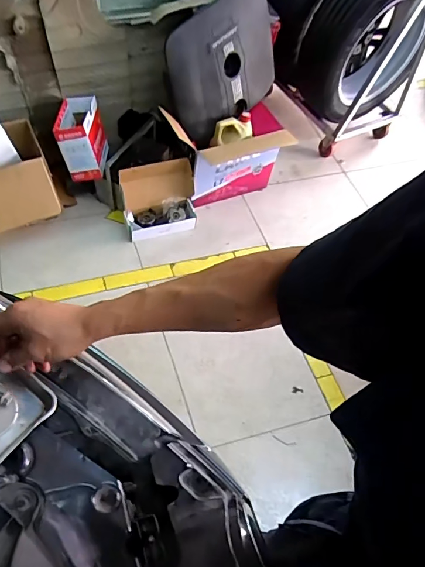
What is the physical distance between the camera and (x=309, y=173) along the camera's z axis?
2346 millimetres

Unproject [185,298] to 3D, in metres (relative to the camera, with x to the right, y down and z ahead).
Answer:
(-0.029, 0.018, 0.430)

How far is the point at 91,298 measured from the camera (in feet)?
5.25

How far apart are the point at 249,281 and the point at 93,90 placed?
5.533ft

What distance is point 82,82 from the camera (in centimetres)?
175.0

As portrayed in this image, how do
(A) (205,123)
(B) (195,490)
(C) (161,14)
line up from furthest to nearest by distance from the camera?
1. (A) (205,123)
2. (C) (161,14)
3. (B) (195,490)

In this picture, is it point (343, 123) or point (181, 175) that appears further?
point (343, 123)

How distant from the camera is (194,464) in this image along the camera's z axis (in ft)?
1.79

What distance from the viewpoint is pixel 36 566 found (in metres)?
0.37

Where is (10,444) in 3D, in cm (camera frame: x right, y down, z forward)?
(-24.3, 19.4, 43.1)

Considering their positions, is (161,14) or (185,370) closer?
(185,370)

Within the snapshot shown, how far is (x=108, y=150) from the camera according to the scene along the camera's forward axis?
1.97m

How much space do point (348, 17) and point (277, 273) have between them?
2397mm

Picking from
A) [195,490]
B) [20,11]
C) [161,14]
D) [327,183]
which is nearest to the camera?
[195,490]

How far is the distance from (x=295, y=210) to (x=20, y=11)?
1.39 m

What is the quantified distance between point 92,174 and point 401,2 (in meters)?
1.53

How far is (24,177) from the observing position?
61.27 inches

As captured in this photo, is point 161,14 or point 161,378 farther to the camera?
point 161,14

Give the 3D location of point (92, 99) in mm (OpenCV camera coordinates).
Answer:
(-494, -726, 1712)

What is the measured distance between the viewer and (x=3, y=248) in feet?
5.30

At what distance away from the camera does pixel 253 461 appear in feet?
4.40

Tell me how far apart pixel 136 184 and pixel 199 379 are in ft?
2.93

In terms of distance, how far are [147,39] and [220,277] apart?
1.55 m
